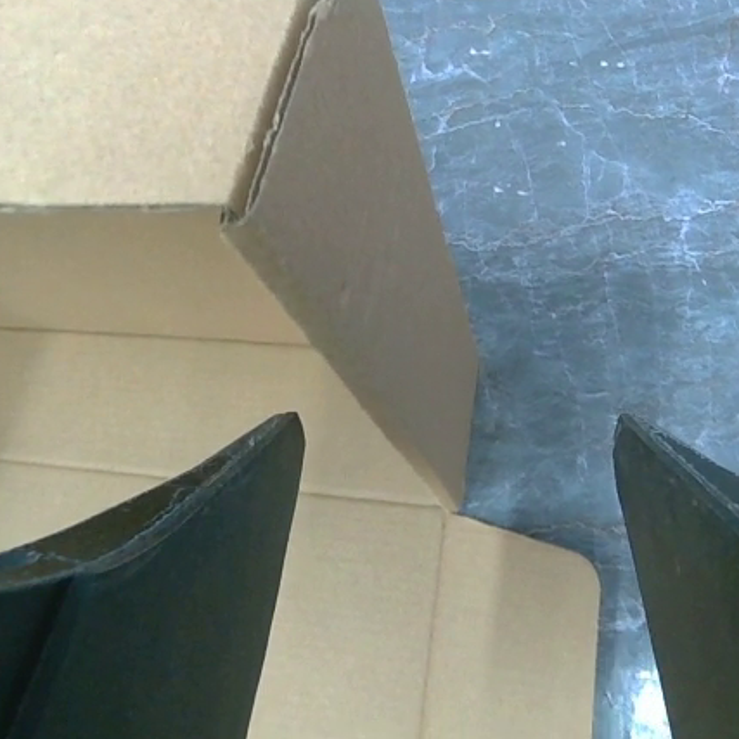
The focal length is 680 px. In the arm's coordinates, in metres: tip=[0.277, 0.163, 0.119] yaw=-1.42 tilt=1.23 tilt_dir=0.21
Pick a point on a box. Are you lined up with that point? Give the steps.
Box: at (182, 144)
Where the gripper would land, going straight down: (505, 493)
Offset right in the picture: about -0.023 m
Offset up in the picture: about 0.022 m
Picture right, in the arm's axes = (cos(yaw), sin(yaw)) = (cos(-1.42), sin(-1.42)) = (0.150, -0.989)
Picture up, in the arm's axes = (-sin(yaw), cos(yaw)) = (0.989, 0.150)
Move = offset right * picture right + offset up * picture up = -0.023 * (0.150, -0.989) + 0.022 * (0.989, 0.150) = (0.018, 0.026) m
Target = tip + move = (0.277, 0.163) + (0.018, 0.026) = (0.295, 0.189) m
Length of the move = sqrt(0.018^2 + 0.026^2) = 0.032 m
Lined up (within 0.02 m)? 0.032 >= 0.02, so no
